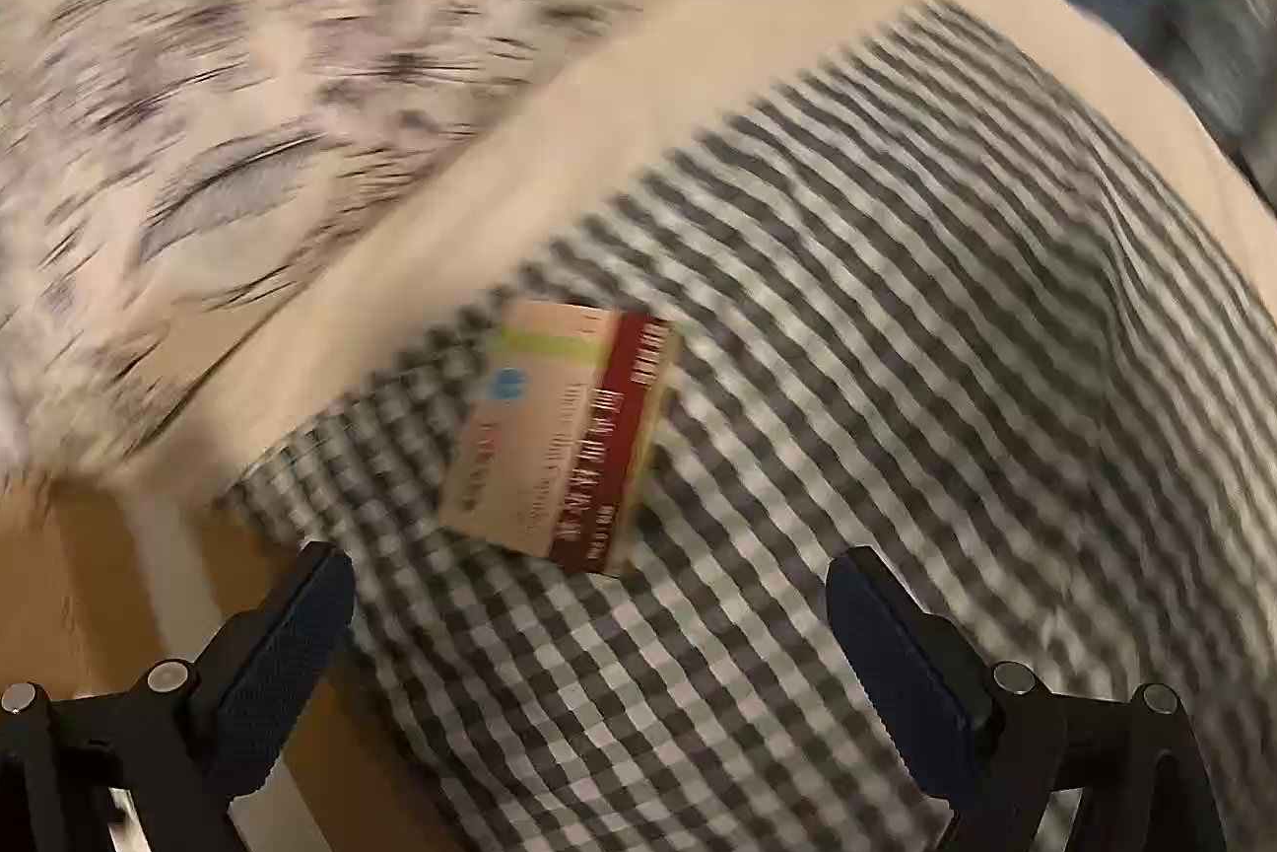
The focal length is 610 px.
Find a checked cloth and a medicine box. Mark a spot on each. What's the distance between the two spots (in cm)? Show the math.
Checked cloth: at (958, 347), depth: about 23.5 cm
Medicine box: at (559, 431), depth: about 23.5 cm
Gap in the image plane: about 17.9 cm
Depth gap = 23.5 - 23.5 = 0.0 cm
Distance = sqrt(gap in the image plane^2 + depth gap^2) = sqrt(17.9^2 + 0.0^2) = 17.9 cm
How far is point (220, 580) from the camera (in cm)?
19.1
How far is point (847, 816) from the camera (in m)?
0.177
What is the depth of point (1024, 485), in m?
0.209
